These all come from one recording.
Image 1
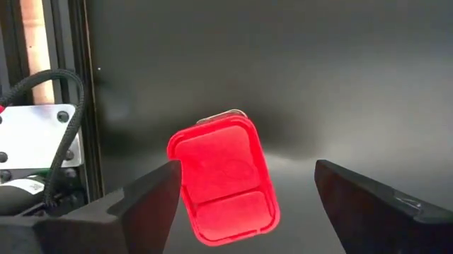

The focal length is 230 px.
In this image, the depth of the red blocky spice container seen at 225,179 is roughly 12cm.
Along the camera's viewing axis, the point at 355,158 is 20cm out.
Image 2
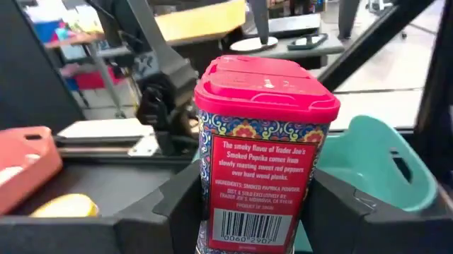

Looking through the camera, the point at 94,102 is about 308cm away.
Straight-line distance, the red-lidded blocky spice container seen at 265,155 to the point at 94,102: 353cm.
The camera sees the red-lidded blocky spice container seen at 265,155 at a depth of 7cm.
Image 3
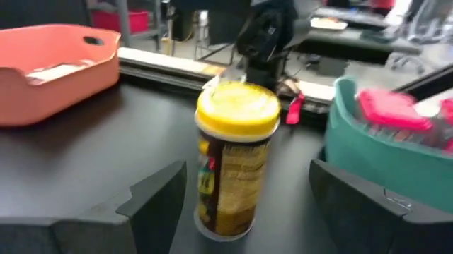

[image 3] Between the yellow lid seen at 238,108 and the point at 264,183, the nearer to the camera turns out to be the yellow lid seen at 238,108.
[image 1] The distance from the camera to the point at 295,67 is 19cm.
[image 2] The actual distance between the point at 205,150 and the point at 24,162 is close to 56cm.
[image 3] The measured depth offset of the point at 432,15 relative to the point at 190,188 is 308cm.
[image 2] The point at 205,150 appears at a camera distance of 8cm.
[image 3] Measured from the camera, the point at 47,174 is 21cm away.
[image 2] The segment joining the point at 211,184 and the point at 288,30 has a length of 86cm.
